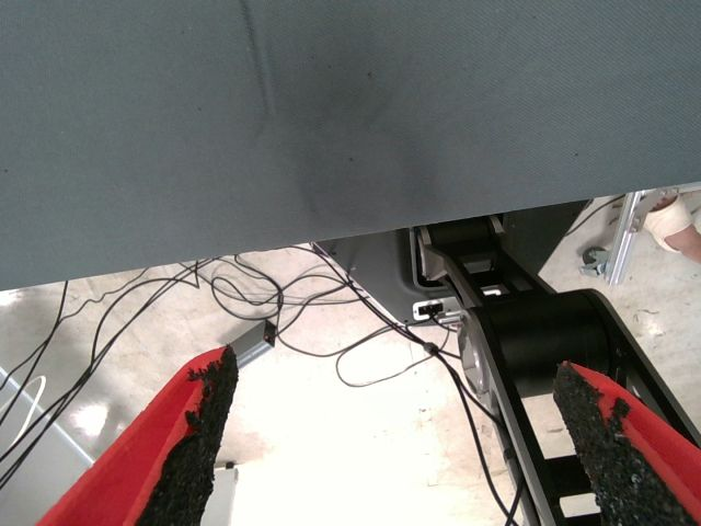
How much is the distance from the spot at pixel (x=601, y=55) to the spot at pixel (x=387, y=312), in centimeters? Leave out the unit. 87.4
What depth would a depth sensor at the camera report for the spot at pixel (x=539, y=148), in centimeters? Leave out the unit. 21.0
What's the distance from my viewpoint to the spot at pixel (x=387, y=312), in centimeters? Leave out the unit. 103.6
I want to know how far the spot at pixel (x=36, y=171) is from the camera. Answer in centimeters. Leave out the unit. 19.4
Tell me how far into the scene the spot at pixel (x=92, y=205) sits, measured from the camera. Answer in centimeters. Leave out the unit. 20.6
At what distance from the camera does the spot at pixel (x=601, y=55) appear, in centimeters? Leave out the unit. 18.7
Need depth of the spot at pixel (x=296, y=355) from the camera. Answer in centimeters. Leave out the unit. 151.9
